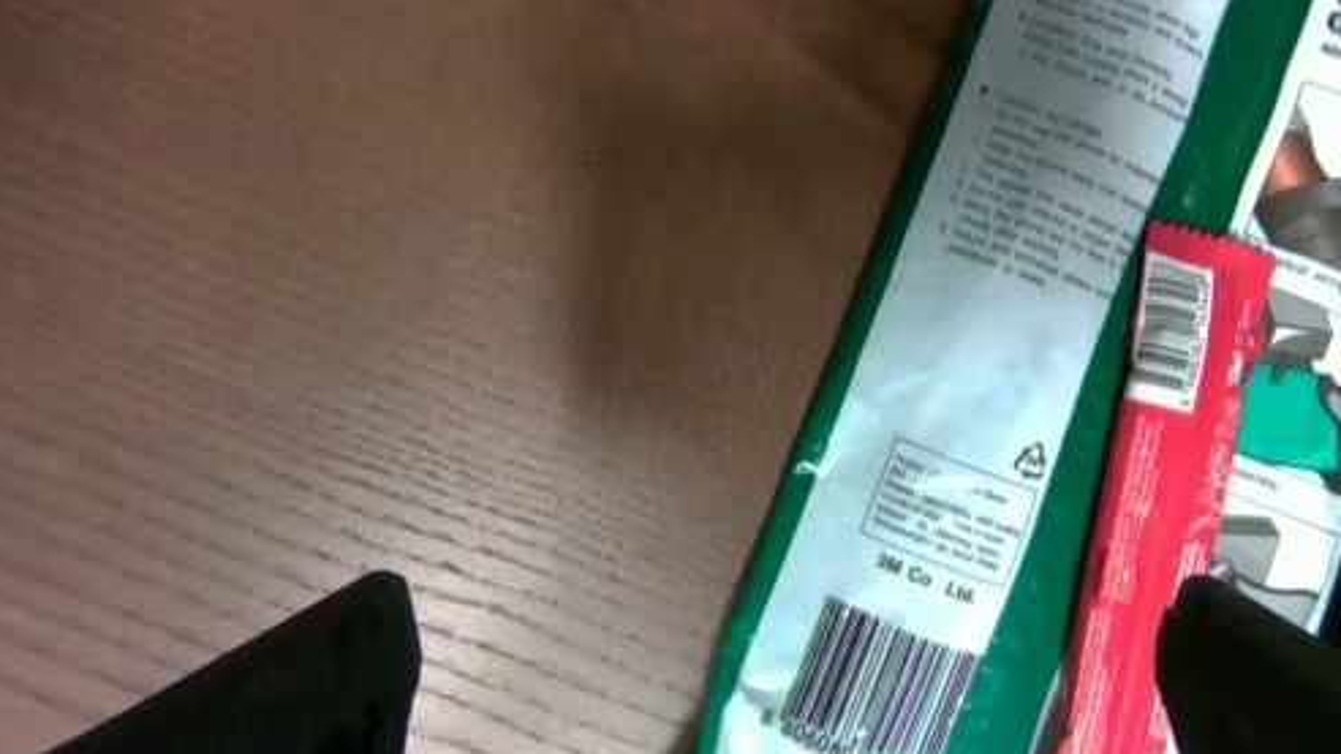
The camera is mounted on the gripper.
* **width of the white barcode label at (1176,284):** 15 mm
* **length of the white barcode label at (1176,284):** 31 mm
* **the black printed barcode at (879,687) distance from lens:** 191 mm
